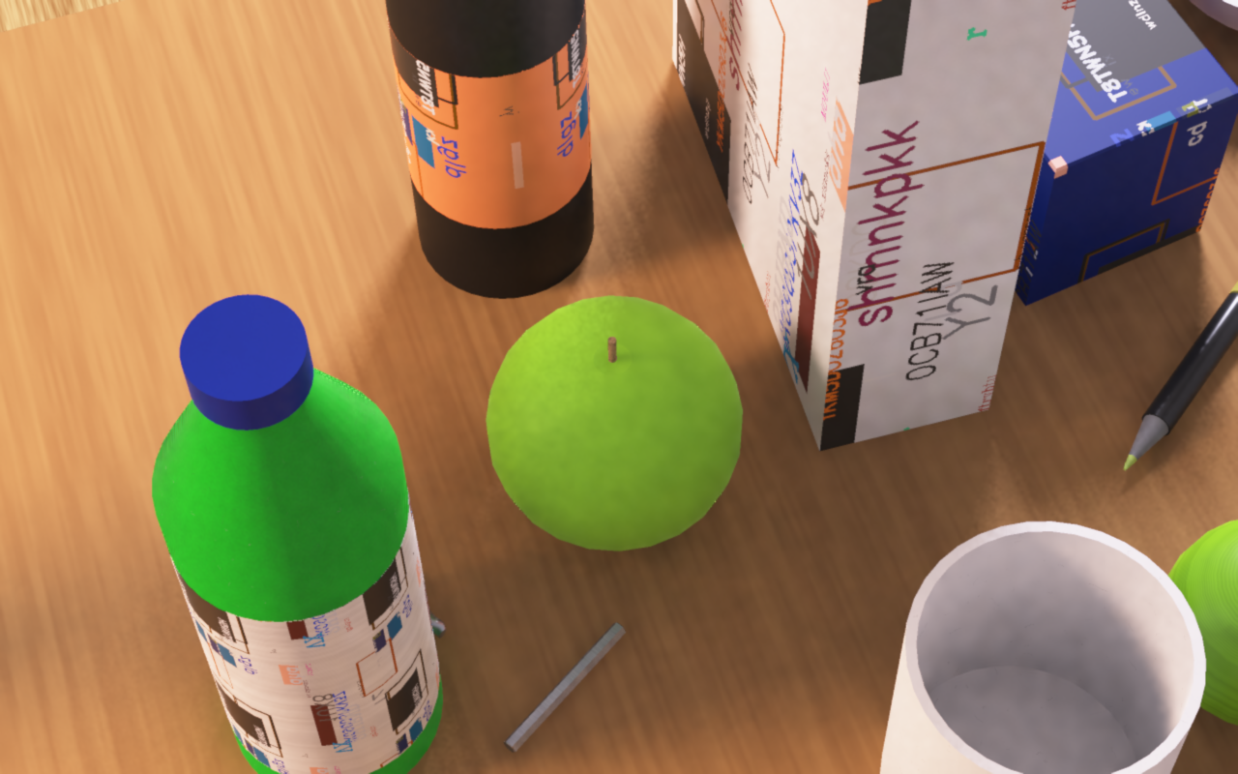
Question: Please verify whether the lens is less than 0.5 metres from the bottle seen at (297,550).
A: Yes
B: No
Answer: B: No

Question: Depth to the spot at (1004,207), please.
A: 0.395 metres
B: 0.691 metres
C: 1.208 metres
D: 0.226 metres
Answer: B: 0.691 metres

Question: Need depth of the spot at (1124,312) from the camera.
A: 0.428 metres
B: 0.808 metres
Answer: B: 0.808 metres

